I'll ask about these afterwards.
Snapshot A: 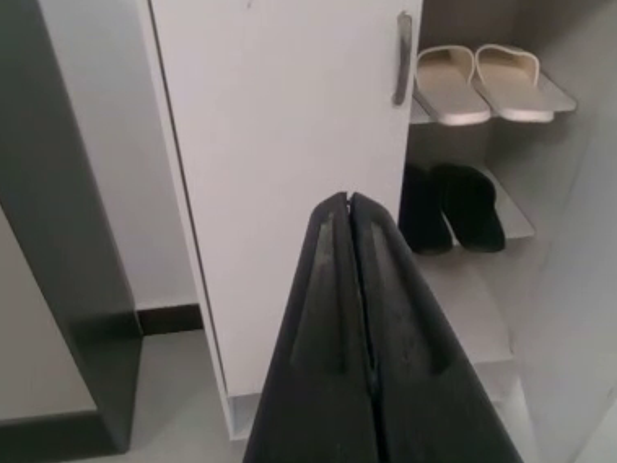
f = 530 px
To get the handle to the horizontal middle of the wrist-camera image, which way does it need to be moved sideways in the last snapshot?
left
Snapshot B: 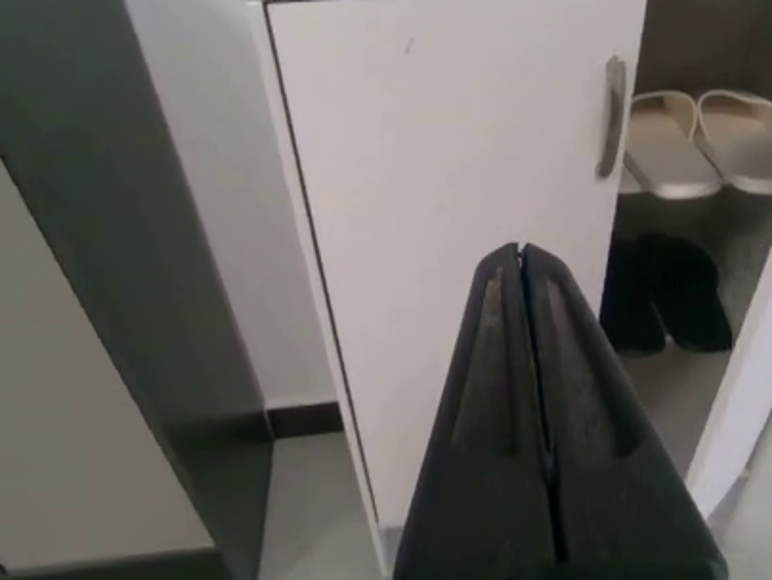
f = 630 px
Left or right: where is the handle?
right
